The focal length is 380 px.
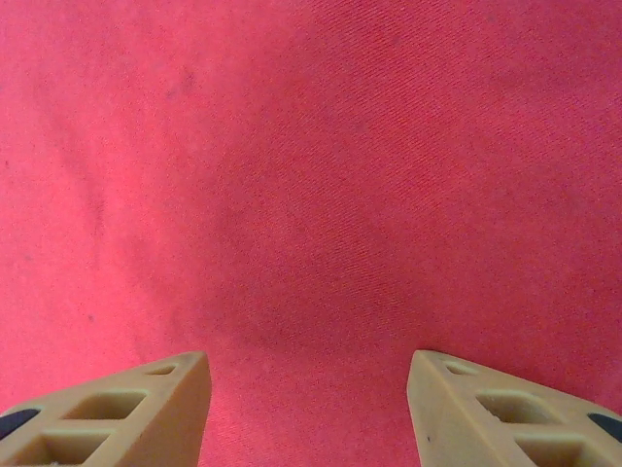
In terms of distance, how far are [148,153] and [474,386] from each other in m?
0.099

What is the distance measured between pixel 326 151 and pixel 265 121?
17 millimetres

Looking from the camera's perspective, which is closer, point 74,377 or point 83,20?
point 83,20

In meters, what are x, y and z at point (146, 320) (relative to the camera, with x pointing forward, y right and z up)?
(0.116, -0.050, -0.027)

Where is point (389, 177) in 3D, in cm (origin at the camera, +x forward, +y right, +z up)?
(8.8, 1.9, 1.2)

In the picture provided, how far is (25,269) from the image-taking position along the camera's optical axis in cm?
12.8

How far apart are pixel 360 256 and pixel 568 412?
0.049 m

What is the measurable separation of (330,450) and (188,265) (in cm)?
6.5

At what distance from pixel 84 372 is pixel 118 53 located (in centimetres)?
10.2

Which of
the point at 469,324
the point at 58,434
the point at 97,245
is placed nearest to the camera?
the point at 58,434

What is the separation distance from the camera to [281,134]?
0.310ft

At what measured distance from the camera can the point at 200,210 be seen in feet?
0.343

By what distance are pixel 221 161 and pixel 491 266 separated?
7.0 cm

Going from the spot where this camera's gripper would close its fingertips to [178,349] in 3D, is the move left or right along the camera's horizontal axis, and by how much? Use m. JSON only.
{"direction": "left", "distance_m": 0.040}

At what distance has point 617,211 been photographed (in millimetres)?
76

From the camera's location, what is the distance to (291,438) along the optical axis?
0.107 m

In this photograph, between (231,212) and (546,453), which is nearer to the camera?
(546,453)

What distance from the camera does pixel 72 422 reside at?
0.201ft

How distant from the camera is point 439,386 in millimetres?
76

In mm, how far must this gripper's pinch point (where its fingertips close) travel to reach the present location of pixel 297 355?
9

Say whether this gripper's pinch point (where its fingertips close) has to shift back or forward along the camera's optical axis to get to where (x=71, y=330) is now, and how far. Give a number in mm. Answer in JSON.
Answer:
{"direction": "forward", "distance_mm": 33}

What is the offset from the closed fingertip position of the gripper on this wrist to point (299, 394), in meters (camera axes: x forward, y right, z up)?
(0.010, -0.003, -0.011)

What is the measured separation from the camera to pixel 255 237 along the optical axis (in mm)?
101

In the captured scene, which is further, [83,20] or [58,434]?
[83,20]

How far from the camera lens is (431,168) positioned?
8.5 centimetres

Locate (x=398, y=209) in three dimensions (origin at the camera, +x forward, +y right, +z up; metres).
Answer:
(0.089, 0.021, 0.005)

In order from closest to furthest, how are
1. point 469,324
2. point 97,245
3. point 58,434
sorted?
1. point 58,434
2. point 469,324
3. point 97,245
